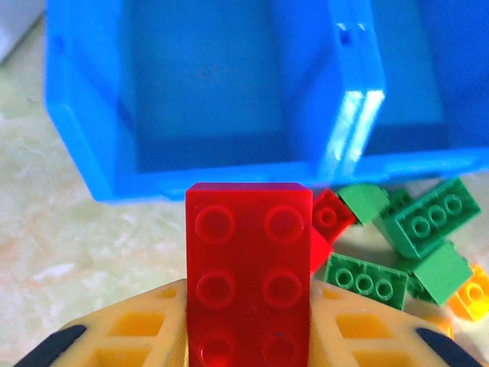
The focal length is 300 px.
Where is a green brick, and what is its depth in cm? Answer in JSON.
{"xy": [380, 283], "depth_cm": 22.4}
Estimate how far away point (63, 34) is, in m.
0.146
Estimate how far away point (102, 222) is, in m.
0.232
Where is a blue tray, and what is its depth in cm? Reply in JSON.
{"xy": [170, 95], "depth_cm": 25.4}
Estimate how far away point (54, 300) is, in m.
0.219
